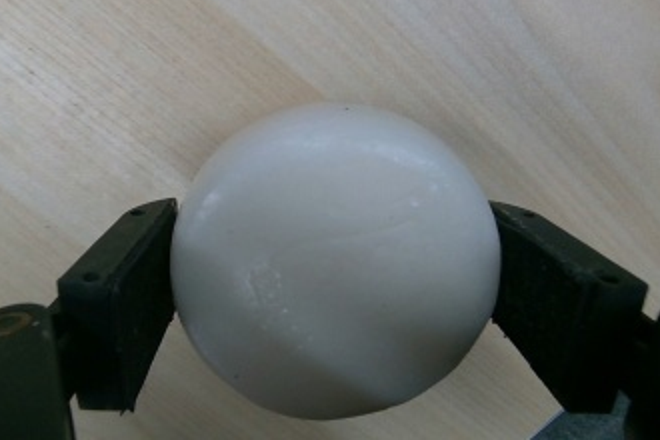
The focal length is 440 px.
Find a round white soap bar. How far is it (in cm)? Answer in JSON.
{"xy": [335, 241], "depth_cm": 7.0}
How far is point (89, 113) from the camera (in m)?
0.125
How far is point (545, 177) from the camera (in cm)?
12.7
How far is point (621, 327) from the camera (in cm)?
6.6
